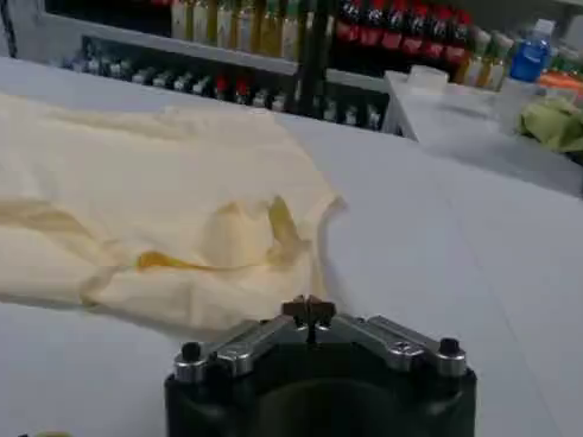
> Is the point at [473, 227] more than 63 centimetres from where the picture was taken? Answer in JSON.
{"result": false}
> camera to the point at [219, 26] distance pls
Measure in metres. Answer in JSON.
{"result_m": 1.287}
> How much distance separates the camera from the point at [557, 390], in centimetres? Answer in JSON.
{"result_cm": 26.3}
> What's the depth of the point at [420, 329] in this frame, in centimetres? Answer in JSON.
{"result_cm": 29.1}
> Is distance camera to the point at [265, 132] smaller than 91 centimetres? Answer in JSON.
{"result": true}
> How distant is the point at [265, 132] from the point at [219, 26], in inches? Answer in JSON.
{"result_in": 35.7}
